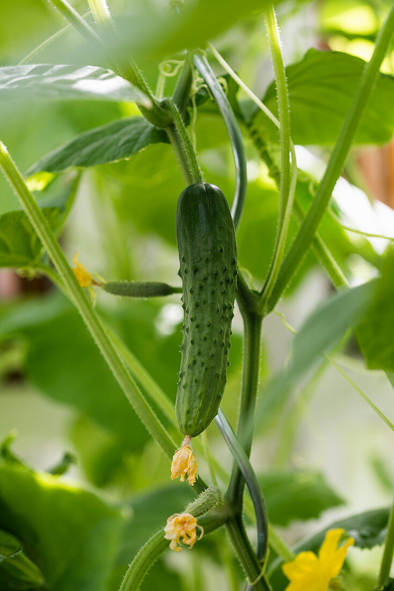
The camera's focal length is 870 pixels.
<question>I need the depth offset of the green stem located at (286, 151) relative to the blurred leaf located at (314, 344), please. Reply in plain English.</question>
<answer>Close to 11.7 cm.</answer>
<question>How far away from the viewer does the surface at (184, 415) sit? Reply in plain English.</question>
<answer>Looks like 37.0 cm.</answer>
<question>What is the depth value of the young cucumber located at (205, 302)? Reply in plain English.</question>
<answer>Maybe 38.4 cm.</answer>
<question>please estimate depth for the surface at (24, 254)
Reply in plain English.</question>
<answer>I'd say 53.9 cm.</answer>
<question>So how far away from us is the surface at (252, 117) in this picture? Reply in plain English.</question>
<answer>Its depth is about 56.6 cm.</answer>
